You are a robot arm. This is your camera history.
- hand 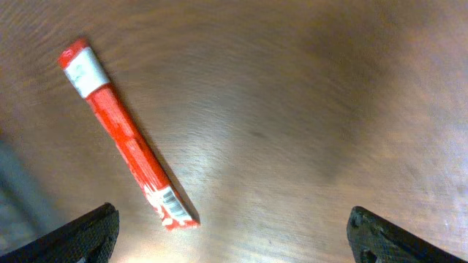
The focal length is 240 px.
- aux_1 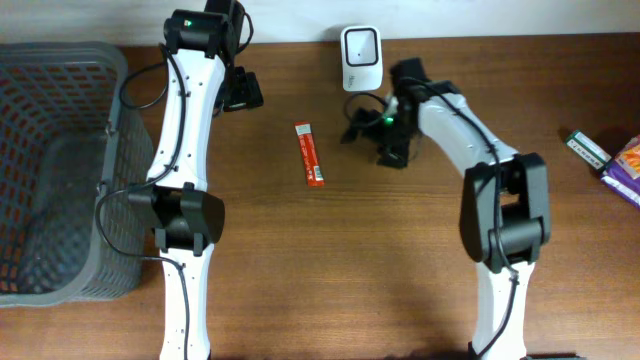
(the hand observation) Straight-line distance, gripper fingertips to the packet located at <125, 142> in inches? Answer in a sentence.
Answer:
Distance is 4.4 inches.
